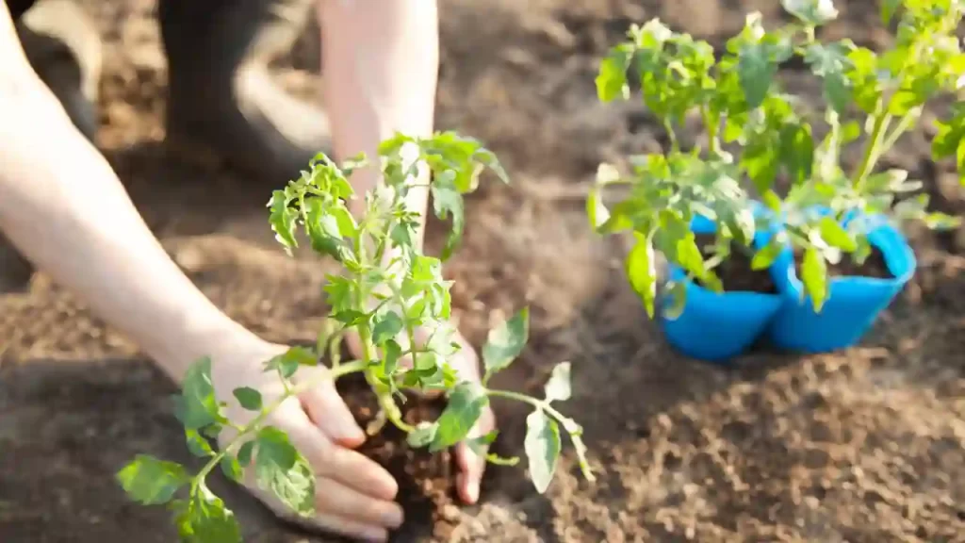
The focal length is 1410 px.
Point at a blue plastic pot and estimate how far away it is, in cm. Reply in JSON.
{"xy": [718, 313], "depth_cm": 94.4}
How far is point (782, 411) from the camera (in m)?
0.971
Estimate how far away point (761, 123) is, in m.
0.889
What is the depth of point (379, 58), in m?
0.936
